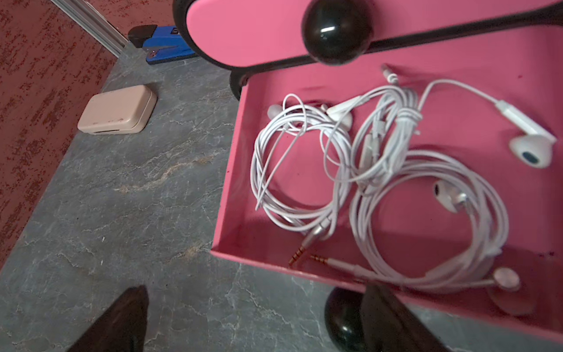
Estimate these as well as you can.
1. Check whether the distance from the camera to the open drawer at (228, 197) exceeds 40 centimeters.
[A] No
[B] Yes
A
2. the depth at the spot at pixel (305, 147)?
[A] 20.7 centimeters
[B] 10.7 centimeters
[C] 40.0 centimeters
A
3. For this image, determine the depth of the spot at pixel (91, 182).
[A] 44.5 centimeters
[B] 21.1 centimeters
A
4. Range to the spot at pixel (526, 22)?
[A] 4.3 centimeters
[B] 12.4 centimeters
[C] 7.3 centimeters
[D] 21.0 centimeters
B
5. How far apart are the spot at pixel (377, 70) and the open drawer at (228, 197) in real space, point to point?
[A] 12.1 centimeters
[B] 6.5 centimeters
A
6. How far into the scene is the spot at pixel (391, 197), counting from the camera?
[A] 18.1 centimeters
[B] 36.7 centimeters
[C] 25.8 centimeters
A
